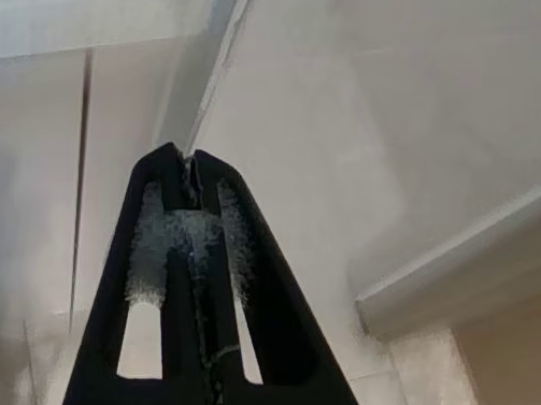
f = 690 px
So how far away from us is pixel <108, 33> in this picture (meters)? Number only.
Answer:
0.323
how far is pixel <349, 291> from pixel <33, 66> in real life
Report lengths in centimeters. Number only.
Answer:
79.0
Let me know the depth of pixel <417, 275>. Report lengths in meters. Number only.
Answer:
0.912
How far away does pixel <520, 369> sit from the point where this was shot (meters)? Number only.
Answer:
1.012
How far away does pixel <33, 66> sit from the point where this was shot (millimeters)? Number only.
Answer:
328
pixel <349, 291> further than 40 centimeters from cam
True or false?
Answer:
True
